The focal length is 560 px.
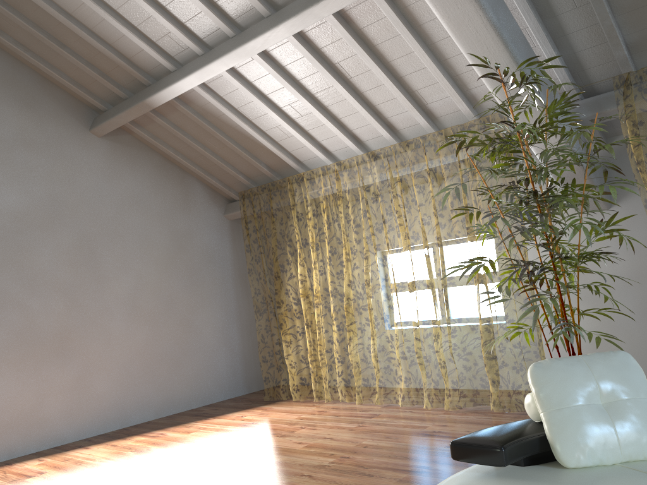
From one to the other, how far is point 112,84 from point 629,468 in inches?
214

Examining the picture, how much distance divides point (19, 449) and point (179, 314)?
2.15 meters

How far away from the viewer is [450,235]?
13.2 metres

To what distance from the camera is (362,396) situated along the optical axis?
14.5 m

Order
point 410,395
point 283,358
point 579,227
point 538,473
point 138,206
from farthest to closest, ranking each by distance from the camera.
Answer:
point 283,358 > point 410,395 > point 138,206 > point 579,227 > point 538,473

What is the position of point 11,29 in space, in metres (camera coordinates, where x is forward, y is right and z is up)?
(5.33, -2.97, 2.02)

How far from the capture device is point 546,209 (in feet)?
11.1

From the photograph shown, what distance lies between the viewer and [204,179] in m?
7.20

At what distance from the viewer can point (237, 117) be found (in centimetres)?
578

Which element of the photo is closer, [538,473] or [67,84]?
[538,473]

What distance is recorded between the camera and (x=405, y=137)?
5643 mm

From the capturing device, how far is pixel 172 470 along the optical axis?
4.18 m

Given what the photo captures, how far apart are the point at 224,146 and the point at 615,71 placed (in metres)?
3.99

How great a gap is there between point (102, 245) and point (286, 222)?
1121cm

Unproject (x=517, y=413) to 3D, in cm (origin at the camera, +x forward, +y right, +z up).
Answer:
(471, 163, -144)

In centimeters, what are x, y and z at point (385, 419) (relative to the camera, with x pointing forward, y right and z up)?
(502, 56, -159)

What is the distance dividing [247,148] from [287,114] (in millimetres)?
873

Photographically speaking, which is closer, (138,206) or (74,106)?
(74,106)

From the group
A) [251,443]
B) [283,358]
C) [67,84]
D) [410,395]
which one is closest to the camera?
[251,443]

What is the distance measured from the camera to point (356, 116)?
5499 millimetres

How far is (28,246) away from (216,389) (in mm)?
2791

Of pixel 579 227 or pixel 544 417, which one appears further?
pixel 579 227

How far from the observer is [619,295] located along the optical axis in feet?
16.5
